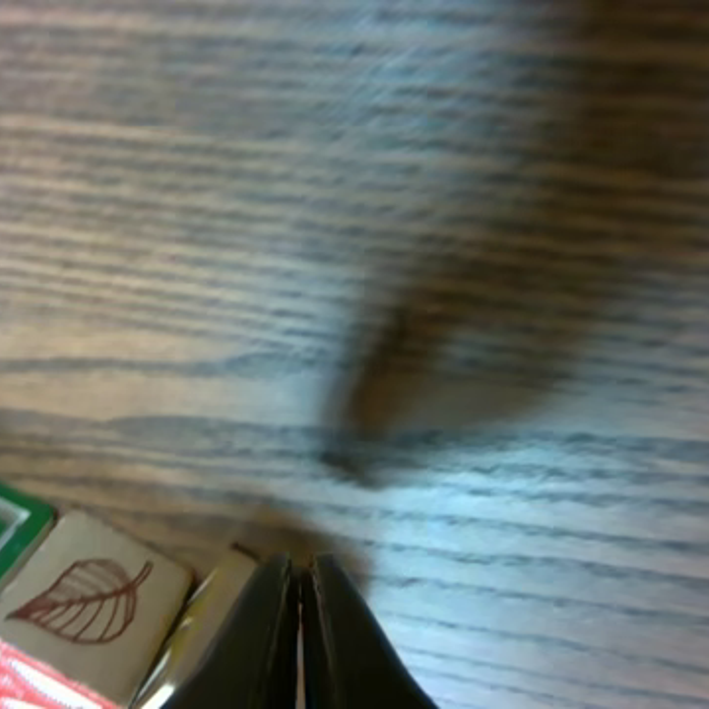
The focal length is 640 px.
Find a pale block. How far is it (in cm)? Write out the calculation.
Position in the image: (79, 619)
Edge pixels: (3, 594), (148, 669)
Span in pixels = sqrt((148 - 3)**2 + (669 - 594)**2) = 163 px
Actual span ~ 3.0 cm
Distance = focal length * actual span / span in pixels = 640 * 3.0 / 163 = 11.8 cm
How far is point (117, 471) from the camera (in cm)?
12.3
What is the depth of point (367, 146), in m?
0.076
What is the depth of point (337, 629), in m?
0.068
